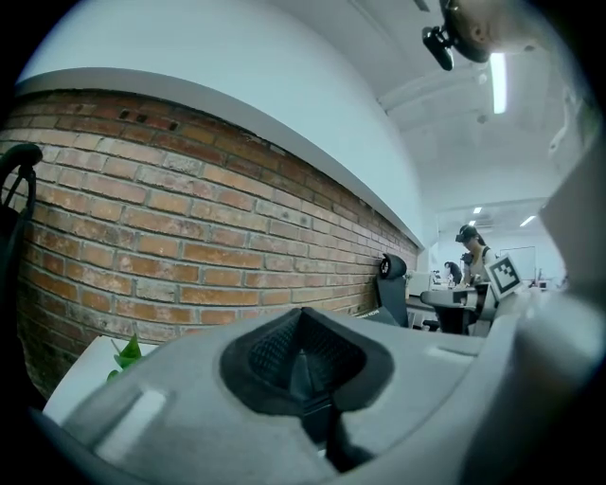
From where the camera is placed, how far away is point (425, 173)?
2.141m

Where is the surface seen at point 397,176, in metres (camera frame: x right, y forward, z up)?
(0.784, 1.015, 0.533)

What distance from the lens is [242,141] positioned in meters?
0.403

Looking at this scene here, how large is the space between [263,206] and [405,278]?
142.1 cm

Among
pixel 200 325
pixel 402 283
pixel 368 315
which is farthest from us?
pixel 402 283

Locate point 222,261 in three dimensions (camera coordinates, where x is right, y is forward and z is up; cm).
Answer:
(-22.7, 36.6, -6.0)

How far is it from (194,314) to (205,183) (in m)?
0.365

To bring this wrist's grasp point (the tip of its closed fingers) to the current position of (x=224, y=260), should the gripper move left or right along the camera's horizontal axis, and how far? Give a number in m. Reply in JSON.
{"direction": "left", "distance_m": 0.229}

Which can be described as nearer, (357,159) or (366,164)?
(357,159)

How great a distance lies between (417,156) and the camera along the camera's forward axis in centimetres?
200.1

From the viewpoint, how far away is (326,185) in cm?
64.5

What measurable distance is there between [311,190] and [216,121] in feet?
1.426

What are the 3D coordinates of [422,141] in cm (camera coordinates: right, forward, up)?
(194.2, 164.2, 161.0)

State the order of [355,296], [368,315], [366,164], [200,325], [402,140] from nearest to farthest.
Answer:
[368,315] < [200,325] < [366,164] < [355,296] < [402,140]

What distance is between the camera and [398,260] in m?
0.916

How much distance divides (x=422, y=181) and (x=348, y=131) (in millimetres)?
2684

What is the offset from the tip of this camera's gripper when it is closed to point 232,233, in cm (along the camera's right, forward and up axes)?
(-21.3, 27.8, 7.3)

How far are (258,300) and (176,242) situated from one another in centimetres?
29.2

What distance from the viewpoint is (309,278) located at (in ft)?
1.833

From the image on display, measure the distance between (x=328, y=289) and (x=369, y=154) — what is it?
0.751 m

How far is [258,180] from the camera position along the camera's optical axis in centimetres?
44.2

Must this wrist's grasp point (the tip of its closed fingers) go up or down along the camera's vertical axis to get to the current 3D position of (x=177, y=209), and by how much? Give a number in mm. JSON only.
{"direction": "up", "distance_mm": 132}

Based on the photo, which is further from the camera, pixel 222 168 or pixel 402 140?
pixel 402 140

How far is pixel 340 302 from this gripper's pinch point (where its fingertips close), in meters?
0.653

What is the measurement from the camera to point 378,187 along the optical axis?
2.337 feet

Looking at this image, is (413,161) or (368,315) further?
(413,161)

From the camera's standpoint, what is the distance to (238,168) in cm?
39.9
